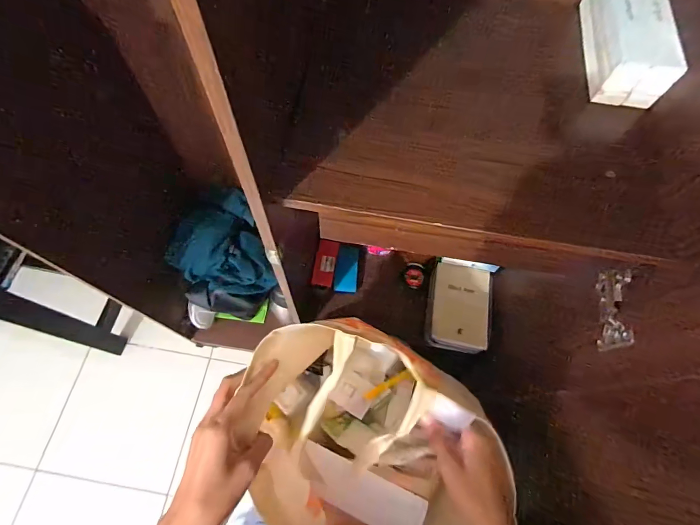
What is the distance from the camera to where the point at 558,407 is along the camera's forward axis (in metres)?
0.439

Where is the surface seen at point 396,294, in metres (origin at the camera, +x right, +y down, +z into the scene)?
(0.102, 0.073, 0.787)

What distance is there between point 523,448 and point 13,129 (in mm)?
800

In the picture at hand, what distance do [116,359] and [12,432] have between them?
50.6 cm

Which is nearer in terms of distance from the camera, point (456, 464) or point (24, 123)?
point (456, 464)

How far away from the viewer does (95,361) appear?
3.711ft

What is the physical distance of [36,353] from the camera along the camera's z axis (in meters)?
1.290

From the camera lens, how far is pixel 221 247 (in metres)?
0.886

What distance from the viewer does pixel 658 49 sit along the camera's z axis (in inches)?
14.33

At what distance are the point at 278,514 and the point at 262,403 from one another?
0.371 feet

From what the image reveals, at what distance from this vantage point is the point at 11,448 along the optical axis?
1253 mm

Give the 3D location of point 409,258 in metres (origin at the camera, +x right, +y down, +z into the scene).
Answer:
(0.135, -0.008, 0.813)

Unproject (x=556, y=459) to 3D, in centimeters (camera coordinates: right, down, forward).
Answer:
(24.9, 23.9, 42.4)

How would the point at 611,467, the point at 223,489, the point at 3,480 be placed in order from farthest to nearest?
1. the point at 3,480
2. the point at 611,467
3. the point at 223,489

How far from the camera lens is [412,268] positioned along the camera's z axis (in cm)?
80.5

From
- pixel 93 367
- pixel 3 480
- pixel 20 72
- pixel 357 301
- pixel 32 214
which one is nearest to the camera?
pixel 20 72

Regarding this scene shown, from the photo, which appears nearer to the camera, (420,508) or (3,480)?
(420,508)

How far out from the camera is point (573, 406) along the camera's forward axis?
41.8 centimetres

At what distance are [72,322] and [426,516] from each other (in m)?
1.011

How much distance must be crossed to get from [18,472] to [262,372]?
63.24 inches

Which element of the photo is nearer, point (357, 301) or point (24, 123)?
point (24, 123)

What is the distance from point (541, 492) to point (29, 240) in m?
0.817

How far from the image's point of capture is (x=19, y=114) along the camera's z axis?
1.542 ft
